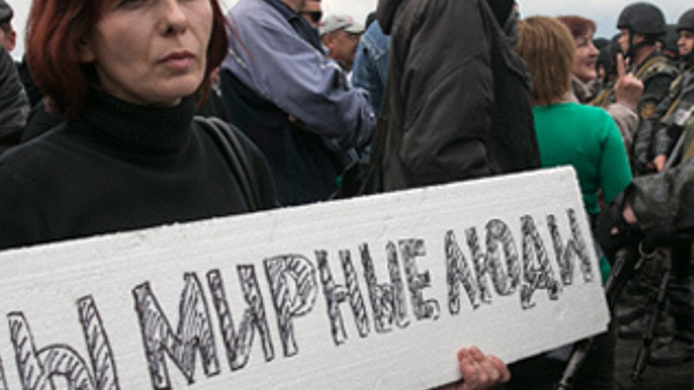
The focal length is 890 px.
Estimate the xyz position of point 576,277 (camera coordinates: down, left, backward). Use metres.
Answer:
(0.21, -0.58, -2.18)

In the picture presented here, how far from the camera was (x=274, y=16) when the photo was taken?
3.88 m

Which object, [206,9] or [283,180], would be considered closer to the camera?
[206,9]

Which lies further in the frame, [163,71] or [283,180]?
[283,180]

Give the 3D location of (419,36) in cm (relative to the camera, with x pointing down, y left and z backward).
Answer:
(-56, -26, -315)

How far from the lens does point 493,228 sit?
80.4 inches

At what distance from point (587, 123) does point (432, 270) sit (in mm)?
2345

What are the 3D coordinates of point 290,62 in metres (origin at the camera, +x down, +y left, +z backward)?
(-0.55, 0.23, -3.74)

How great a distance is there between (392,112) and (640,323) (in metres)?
5.38

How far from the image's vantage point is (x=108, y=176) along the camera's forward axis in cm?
165

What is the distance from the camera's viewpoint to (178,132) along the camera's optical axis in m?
1.74

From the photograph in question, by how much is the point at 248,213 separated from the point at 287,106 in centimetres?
202

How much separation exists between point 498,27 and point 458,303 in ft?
5.06

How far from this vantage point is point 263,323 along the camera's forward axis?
1655 mm

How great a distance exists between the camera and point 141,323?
1519mm

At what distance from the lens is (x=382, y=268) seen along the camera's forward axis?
184cm

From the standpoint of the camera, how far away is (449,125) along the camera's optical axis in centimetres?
298

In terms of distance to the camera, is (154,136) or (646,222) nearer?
(154,136)

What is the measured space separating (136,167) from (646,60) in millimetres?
8620

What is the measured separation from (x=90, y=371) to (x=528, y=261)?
41.6 inches

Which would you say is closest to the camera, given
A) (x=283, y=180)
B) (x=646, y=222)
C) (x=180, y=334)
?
(x=180, y=334)

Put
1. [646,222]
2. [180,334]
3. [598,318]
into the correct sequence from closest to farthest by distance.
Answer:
[180,334] → [598,318] → [646,222]

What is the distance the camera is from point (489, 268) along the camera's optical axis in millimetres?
2009
